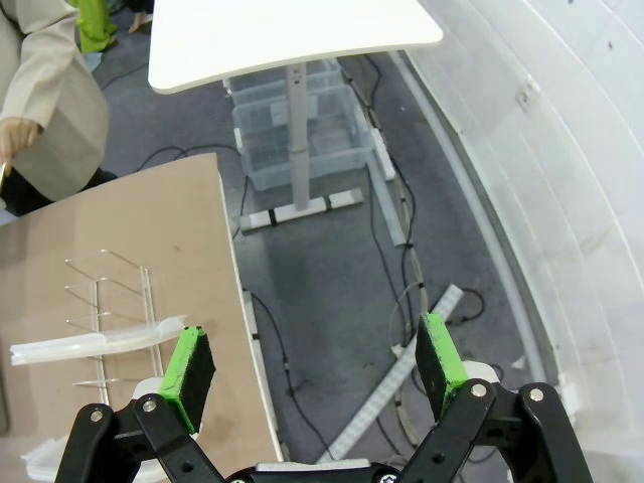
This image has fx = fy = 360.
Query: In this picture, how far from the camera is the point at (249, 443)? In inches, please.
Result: It's about 15.3in away.
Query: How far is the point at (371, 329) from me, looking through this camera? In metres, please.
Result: 1.332m or so.
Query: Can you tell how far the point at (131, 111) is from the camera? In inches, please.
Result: The point at (131, 111) sits about 64.6in away.
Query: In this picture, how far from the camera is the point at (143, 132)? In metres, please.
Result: I'd say 1.588m.
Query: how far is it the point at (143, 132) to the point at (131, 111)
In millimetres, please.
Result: Estimated: 196mm.
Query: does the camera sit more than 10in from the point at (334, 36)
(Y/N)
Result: Y
